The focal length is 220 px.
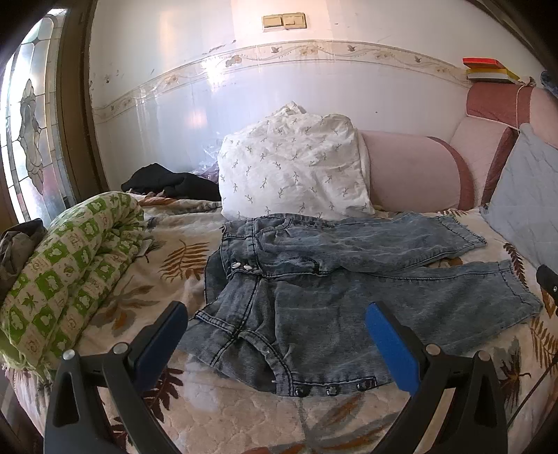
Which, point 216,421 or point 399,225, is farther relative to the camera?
point 399,225

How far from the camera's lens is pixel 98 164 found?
0.79m

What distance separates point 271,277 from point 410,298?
8.64 inches

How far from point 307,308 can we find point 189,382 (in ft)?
0.58

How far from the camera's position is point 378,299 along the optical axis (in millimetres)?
279

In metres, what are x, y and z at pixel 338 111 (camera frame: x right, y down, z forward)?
(0.241, -0.490, 0.684)

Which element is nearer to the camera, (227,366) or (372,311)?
(372,311)

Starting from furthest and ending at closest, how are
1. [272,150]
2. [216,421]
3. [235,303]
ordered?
[272,150] → [235,303] → [216,421]

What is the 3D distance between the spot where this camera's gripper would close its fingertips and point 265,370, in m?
0.12

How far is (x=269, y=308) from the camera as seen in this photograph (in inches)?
10.45

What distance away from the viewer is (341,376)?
0.601ft

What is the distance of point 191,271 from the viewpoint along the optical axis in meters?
0.36

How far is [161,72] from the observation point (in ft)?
2.09

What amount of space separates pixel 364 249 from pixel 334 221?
134 mm

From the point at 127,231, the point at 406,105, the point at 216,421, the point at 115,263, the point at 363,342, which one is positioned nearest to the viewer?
the point at 216,421

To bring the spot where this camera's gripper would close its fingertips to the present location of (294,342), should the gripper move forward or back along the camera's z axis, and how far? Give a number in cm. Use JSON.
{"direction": "forward", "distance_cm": 9.5}

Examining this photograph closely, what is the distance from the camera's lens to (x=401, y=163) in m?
0.51

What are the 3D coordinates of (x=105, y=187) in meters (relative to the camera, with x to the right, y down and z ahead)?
(-0.919, -0.286, 0.868)

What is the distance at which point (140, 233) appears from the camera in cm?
44.5

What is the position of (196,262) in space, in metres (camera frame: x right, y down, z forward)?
(-0.151, 0.042, 0.389)

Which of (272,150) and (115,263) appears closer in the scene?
(115,263)

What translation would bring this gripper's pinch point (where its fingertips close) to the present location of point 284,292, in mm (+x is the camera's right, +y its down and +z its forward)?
(12, 37, 160)

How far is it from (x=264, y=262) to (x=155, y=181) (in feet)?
1.72

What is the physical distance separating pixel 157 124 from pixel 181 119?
0.13 m

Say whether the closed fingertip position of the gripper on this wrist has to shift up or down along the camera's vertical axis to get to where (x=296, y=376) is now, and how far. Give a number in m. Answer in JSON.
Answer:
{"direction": "down", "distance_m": 0.104}

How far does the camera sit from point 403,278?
0.30 meters

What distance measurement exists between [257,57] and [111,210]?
0.74 metres
